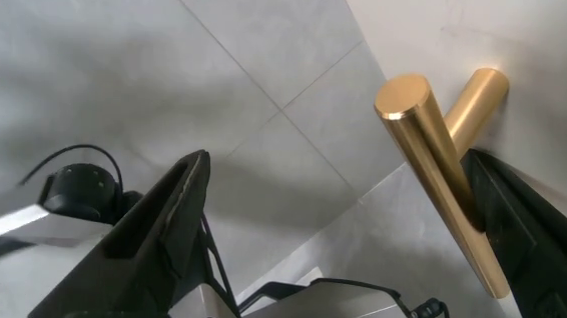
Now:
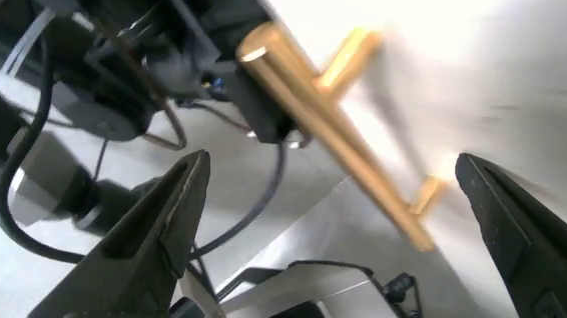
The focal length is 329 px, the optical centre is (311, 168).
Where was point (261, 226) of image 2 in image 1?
[281, 236]
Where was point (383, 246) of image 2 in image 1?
[410, 265]
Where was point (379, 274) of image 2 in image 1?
[406, 298]
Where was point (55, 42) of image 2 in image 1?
moved
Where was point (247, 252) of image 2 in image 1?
[266, 263]
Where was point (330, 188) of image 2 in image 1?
[355, 199]
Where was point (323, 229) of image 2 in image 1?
[346, 242]
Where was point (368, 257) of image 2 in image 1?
[394, 277]
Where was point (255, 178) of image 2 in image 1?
[280, 188]
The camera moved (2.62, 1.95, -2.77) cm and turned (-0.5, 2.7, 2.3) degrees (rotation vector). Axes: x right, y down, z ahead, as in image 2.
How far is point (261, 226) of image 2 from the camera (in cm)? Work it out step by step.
Match in image 1: (281, 236)
Lens distortion: small
Without the rotation = (281, 236) rotated by (0.5, -2.7, -2.3) degrees = (268, 235)
Disparity in y = 235 − 226 = 9 px, too small to triangulate
Depth by eye ≈ 90.6 cm
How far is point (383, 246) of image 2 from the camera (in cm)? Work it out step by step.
Match in image 1: (410, 265)
Lens distortion: small
Without the rotation = (410, 265) rotated by (0.5, -2.7, -2.3) degrees = (397, 257)
Disparity in x = 397 − 383 = 14 px
Pixels from centre = 397 − 311 = 86 px
Depth = (focal length × move right − pixels from centre × move ahead) ÷ disparity = (329 × 2.62 − 86 × (-2.77)) ÷ 14 = (861.98 − (-238.22)) ÷ 14 = 1100.2 ÷ 14 = 78.6 cm
